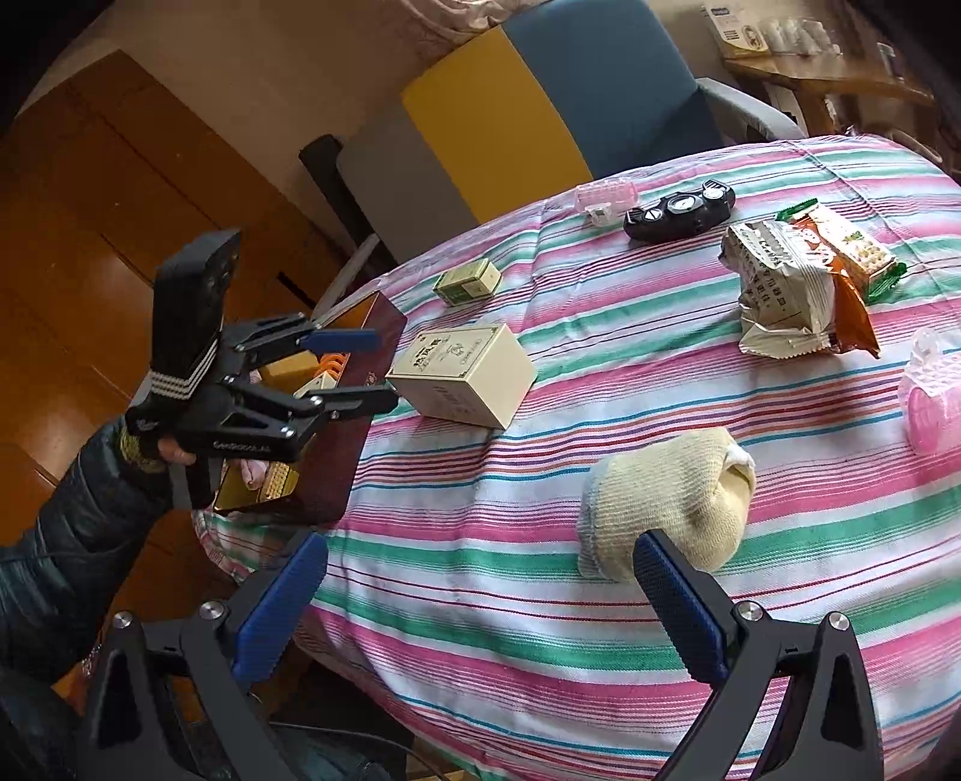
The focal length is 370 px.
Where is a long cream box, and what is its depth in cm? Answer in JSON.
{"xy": [475, 375], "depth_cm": 22.0}
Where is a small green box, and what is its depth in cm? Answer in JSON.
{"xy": [475, 280], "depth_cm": 34.2}
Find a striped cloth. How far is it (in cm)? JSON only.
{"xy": [451, 603], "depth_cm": 18.8}
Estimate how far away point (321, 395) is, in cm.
18.6
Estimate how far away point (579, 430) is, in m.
0.21
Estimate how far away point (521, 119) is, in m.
0.70
